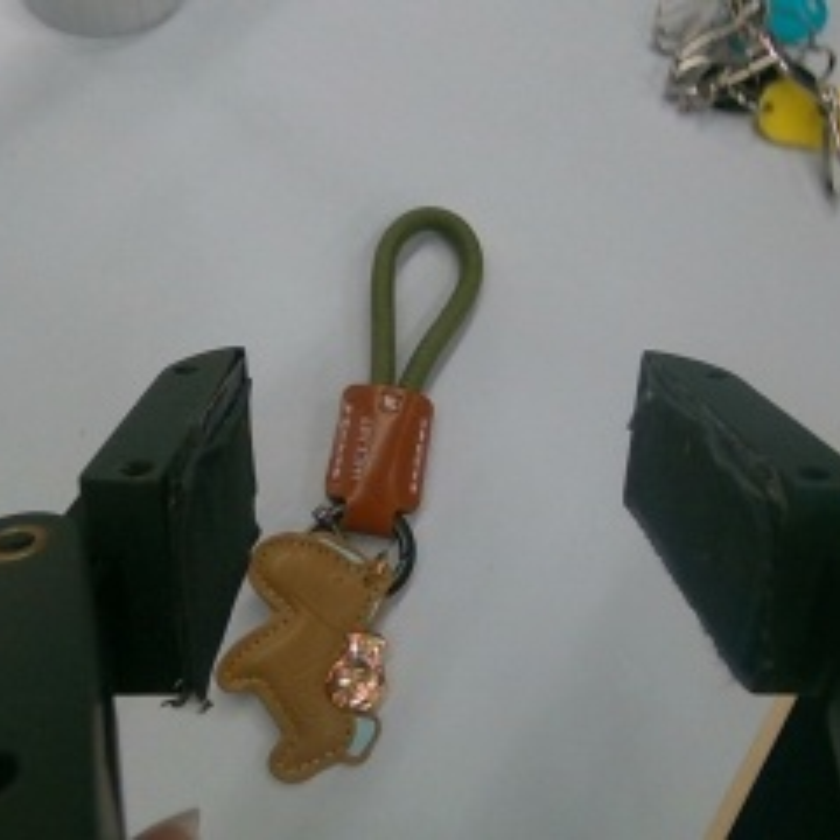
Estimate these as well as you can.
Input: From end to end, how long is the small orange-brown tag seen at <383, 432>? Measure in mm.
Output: 39
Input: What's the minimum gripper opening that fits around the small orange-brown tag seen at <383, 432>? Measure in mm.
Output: 23
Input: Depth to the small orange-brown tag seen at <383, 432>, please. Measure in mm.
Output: 202
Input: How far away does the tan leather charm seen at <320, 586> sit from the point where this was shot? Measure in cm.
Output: 18.4
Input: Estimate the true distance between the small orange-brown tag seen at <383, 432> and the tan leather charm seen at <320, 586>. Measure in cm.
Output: 4.4
